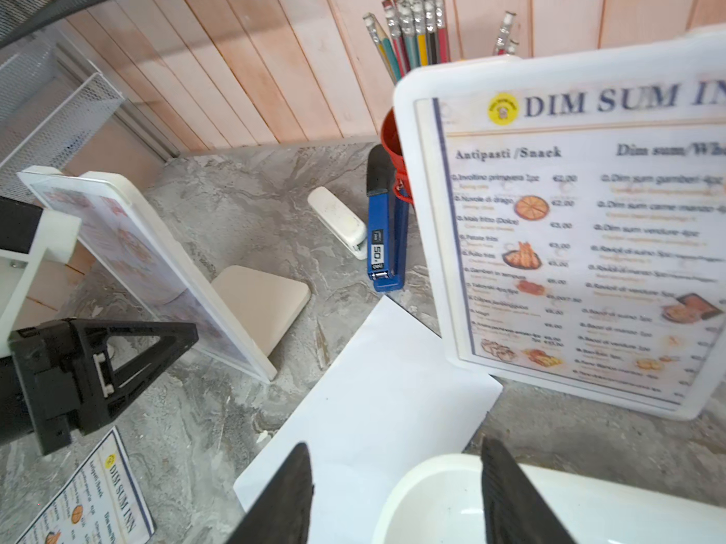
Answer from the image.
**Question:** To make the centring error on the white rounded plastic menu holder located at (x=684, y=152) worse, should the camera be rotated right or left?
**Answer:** left

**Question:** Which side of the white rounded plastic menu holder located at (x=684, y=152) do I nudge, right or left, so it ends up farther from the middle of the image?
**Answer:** left

